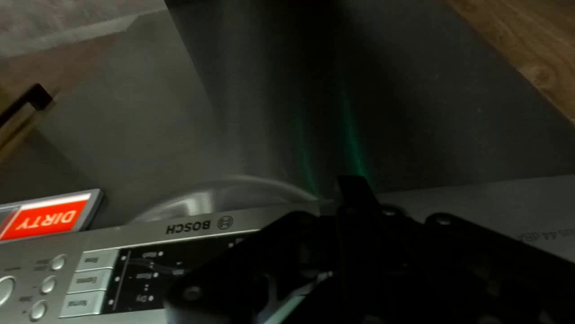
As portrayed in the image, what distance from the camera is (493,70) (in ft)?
1.11

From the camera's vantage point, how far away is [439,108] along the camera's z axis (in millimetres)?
313

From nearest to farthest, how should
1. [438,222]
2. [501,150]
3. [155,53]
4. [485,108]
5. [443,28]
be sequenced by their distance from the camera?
[438,222] < [501,150] < [485,108] < [443,28] < [155,53]

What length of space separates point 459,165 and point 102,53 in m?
0.68

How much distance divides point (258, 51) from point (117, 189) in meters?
0.29

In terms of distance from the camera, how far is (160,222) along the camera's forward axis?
0.820 feet

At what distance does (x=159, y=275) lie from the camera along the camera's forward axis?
0.22 metres

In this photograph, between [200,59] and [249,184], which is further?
[200,59]

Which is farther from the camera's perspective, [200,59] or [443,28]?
[200,59]

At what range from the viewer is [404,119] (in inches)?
12.22

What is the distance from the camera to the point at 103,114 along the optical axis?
442mm

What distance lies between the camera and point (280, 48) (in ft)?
1.58

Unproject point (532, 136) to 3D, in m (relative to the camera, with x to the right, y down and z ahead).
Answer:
(0.197, -0.022, 0.268)

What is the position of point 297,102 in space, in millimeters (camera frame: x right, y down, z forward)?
(9, -67, 366)

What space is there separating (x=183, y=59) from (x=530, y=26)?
482 millimetres

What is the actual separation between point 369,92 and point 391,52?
8.8 centimetres

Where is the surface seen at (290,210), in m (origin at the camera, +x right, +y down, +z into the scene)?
(0.001, 0.033, 0.234)

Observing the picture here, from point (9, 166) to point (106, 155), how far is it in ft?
0.44

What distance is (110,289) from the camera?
0.22m

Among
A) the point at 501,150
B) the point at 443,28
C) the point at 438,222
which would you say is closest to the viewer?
the point at 438,222

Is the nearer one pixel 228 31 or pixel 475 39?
pixel 475 39

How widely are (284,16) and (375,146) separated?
15.25 inches

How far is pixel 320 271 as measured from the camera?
0.13 m
